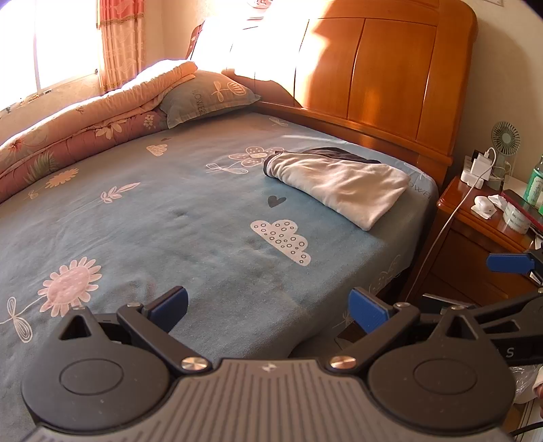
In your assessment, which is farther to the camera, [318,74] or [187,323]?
[318,74]

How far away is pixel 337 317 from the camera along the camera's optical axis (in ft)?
1.437

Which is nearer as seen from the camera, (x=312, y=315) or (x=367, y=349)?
(x=367, y=349)

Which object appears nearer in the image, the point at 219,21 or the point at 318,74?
the point at 318,74

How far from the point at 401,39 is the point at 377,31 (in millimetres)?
97

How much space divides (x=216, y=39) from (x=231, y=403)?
5.659ft

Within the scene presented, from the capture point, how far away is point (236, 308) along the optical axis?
1.090 ft

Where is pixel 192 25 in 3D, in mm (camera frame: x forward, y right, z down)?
(1507, -627, -1675)

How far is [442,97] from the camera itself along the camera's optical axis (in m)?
0.516

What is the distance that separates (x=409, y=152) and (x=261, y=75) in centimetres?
76.7

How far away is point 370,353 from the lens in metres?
0.065

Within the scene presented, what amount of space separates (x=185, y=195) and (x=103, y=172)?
40.2cm

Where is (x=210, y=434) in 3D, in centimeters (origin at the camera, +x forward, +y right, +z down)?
(3.8, -1.2, 4.1)

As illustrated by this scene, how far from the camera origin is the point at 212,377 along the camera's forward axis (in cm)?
5.6

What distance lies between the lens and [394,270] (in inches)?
21.89

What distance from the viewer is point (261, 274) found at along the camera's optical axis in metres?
0.375

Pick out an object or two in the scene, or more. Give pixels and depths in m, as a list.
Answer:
- folded cream garment [339,185]: 0.494 m
- bed [170,221]: 0.476 m

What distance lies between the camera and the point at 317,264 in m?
0.391
